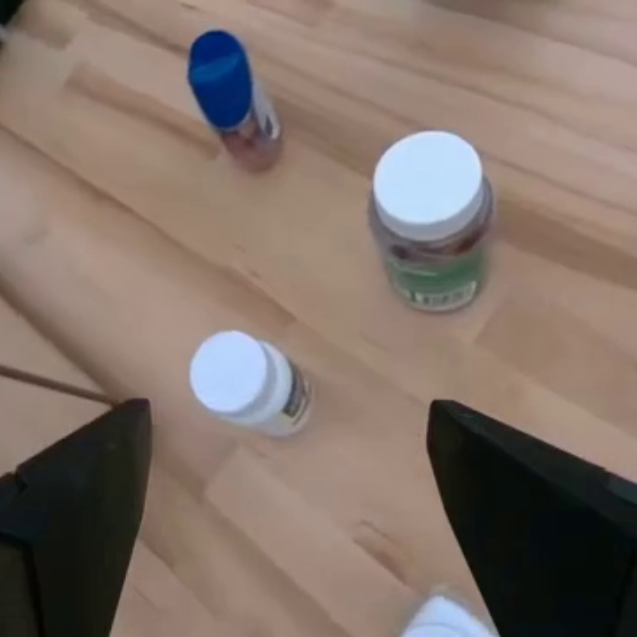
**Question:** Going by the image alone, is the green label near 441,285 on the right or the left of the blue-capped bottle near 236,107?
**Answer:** right

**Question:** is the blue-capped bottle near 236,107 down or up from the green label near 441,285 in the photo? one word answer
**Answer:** up

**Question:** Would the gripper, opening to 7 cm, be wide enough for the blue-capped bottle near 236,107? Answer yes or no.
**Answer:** yes

